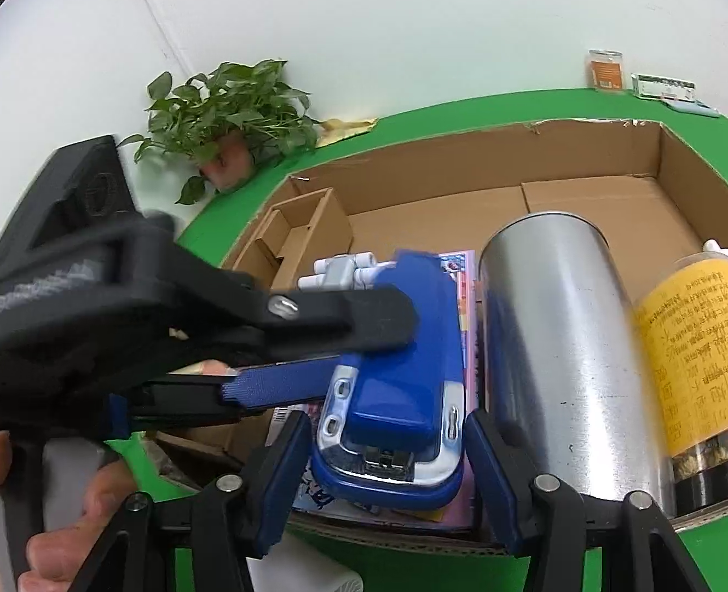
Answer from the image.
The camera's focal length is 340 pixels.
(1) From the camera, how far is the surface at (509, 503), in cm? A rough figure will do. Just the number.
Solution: 6
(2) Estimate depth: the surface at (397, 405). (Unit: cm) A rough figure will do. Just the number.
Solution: 9
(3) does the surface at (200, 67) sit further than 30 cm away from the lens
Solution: Yes
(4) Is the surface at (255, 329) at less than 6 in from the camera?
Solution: Yes
